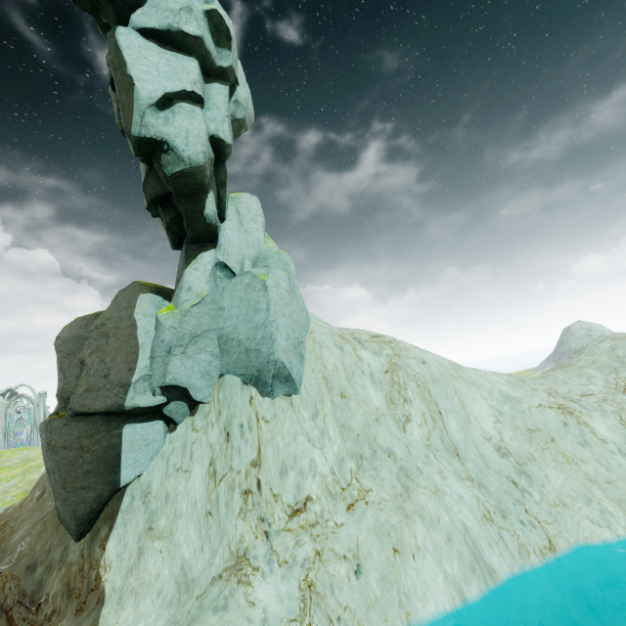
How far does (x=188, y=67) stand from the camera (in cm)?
1333

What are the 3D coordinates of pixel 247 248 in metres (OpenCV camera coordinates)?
(-3.54, -3.49, 17.05)

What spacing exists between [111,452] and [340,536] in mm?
10708

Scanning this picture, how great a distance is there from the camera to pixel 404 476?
42.0ft

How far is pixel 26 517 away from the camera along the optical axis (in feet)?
53.1

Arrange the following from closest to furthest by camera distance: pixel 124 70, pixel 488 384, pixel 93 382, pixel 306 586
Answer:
pixel 306 586
pixel 124 70
pixel 93 382
pixel 488 384

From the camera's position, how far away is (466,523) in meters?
11.9

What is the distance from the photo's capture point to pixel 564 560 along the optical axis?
1174cm

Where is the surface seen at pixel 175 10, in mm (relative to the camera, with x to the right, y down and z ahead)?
(-5674, -12498, 12922)

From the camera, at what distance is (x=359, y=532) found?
11430mm

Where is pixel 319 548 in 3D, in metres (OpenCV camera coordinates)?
(0.23, 8.44, 11.23)

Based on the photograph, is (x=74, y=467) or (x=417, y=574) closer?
(x=417, y=574)

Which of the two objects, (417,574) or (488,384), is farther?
(488,384)

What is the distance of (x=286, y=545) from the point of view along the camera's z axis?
11461mm

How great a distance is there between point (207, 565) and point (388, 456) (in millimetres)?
8116

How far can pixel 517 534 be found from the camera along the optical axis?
478 inches

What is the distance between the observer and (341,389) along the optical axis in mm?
15359

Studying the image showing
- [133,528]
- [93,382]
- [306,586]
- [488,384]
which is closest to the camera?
[306,586]

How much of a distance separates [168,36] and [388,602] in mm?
22697

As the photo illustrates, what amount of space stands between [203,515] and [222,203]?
47.5 feet

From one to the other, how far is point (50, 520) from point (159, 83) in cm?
1935

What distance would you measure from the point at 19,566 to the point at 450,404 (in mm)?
20217

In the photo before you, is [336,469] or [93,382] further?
[93,382]
